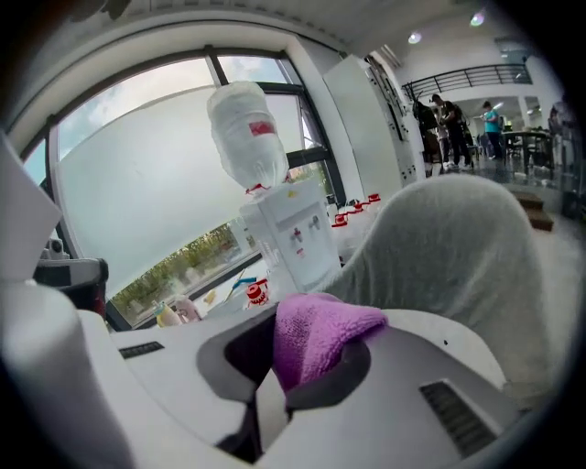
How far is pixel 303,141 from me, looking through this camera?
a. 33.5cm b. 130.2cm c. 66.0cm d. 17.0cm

b

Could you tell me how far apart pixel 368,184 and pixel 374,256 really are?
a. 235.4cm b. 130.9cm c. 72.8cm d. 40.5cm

b

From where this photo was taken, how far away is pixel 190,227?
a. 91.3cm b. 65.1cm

a

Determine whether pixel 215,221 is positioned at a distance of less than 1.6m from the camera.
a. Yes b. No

a

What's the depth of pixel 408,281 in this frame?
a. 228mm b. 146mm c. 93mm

a

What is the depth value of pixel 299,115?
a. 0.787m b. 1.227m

b

